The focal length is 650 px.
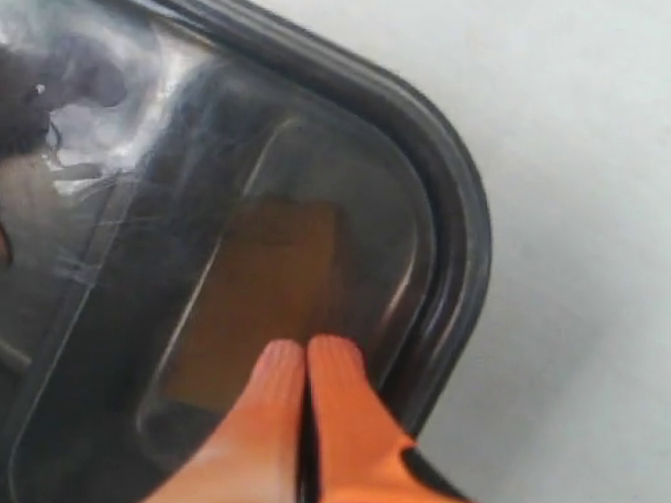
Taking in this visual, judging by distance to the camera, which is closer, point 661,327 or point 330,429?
point 330,429

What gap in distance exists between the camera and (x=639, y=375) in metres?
0.188

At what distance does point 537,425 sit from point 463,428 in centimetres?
2.1

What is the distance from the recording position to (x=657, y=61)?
0.586ft

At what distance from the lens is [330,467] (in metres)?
0.079

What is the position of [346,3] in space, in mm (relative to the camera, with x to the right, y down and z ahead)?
(3, -76, 198)

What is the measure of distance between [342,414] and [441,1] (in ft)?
0.467

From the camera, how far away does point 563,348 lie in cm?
19.2

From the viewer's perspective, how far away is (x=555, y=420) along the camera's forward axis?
194 millimetres

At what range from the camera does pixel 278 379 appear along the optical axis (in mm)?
99

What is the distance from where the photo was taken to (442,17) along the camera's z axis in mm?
191

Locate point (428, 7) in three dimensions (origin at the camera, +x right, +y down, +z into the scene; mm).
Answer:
(28, -73, 192)

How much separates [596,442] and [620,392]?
0.052ft

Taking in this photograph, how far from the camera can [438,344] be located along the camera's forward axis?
133 mm

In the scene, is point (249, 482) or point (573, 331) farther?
point (573, 331)

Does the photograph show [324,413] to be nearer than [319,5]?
Yes

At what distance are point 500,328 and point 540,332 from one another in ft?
0.036

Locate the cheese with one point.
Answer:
(250, 302)
